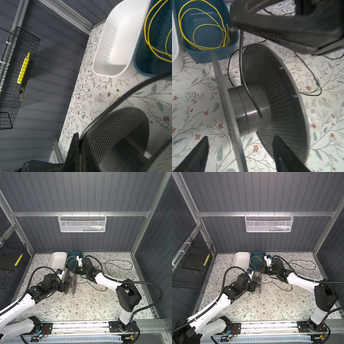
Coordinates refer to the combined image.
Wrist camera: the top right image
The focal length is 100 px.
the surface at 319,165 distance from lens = 28 cm.
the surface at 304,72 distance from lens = 39 cm.
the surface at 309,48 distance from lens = 9 cm.
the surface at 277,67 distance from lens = 12 cm.
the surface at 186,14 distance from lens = 31 cm.
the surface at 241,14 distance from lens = 8 cm.
